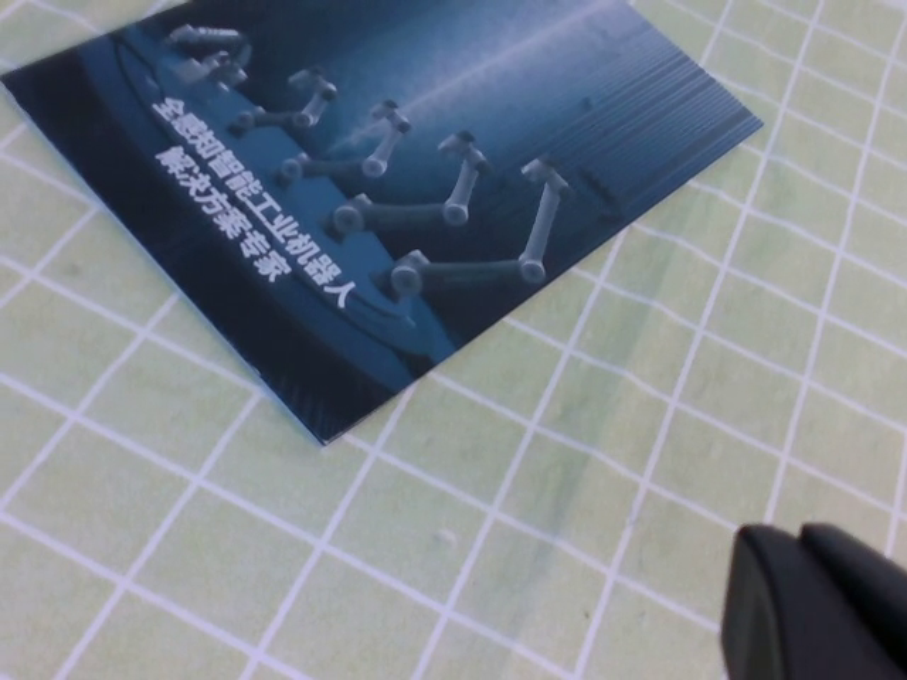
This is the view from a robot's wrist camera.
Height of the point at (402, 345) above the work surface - 0 cm
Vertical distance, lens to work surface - 29 cm
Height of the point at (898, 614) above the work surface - 21 cm
